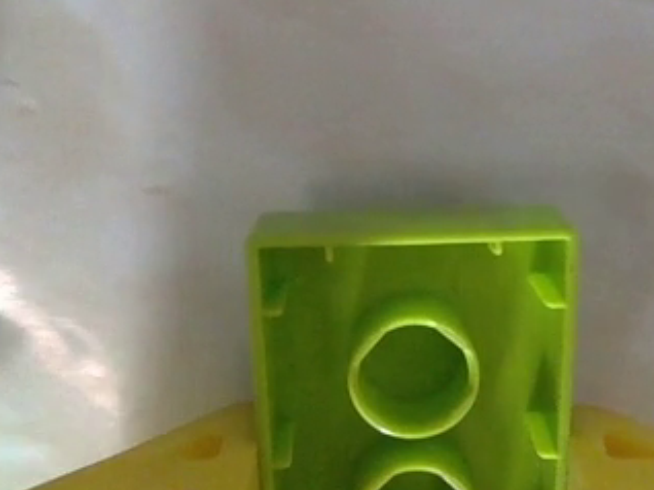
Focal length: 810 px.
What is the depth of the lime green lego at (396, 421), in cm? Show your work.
Actual size ≈ 3.1 cm
Edge pixels: (258, 421), (568, 421)
Apparent size = 568 - 258 = 310 px
Depth = focal length * actual size / apparent size = 810 * 3.1 / 310 = 8.1 cm
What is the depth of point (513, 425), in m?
0.09
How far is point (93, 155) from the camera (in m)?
0.09
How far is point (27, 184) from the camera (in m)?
0.09
